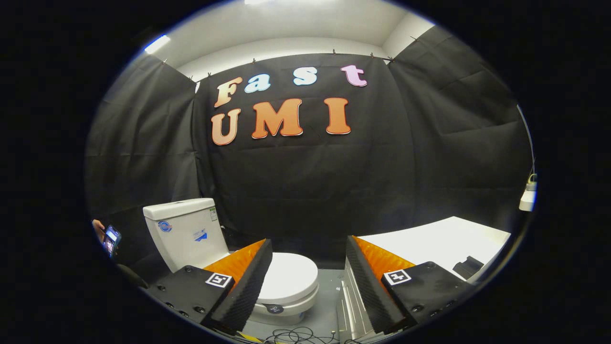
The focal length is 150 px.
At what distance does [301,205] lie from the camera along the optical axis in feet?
3.76

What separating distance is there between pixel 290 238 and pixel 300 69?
172.6 cm

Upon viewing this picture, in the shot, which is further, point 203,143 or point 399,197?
point 203,143

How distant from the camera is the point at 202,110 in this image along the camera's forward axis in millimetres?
1262

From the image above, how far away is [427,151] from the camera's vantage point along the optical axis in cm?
88.5

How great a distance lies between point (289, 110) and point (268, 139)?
0.32 metres

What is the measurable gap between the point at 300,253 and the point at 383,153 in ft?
3.79

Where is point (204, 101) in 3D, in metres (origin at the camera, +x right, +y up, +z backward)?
(-1.228, 0.975, -1.264)

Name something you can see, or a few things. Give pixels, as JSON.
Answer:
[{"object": "floor", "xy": [324, 310]}, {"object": "phone", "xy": [112, 239]}]

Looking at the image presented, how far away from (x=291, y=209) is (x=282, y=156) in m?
0.47

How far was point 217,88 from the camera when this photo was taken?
1.25m

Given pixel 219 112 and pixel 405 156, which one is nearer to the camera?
pixel 405 156

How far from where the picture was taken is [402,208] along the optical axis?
0.99m

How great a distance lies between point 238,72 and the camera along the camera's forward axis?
1190 mm

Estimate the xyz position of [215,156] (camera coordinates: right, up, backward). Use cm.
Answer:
(-92.1, 19.7, -129.0)

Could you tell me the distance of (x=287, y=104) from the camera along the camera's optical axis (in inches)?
44.09

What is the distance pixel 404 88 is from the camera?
2.966 ft
